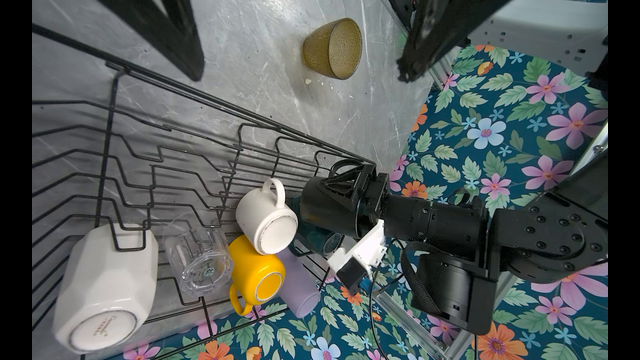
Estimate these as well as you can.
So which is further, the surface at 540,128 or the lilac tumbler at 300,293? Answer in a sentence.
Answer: The more distant is the surface at 540,128.
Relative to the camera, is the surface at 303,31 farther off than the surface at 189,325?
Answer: No
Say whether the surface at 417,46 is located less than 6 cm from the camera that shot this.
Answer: No
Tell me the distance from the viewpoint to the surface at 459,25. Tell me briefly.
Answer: Approximately 6.0 cm.
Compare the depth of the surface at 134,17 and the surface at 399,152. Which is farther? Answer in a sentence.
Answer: The surface at 399,152 is further.
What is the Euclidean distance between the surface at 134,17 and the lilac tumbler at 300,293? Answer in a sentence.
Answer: I get 39.8 cm.
